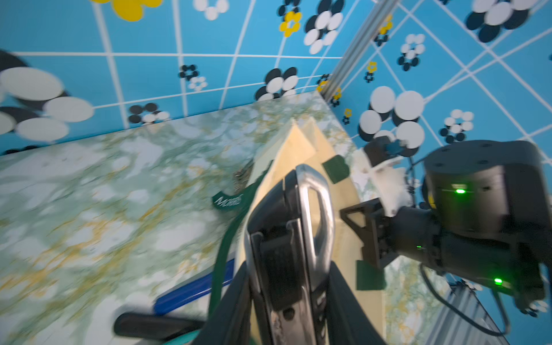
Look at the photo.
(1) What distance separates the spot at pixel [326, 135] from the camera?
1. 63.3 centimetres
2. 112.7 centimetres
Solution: 1
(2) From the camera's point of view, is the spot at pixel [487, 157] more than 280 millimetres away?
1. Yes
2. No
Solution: 2
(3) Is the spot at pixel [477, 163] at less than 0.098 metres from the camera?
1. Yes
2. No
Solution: 2
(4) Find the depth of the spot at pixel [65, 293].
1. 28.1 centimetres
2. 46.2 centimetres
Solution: 1
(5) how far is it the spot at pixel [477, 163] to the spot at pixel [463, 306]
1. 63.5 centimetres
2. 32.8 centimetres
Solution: 1
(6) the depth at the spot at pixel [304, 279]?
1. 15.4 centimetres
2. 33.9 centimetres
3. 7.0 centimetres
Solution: 3
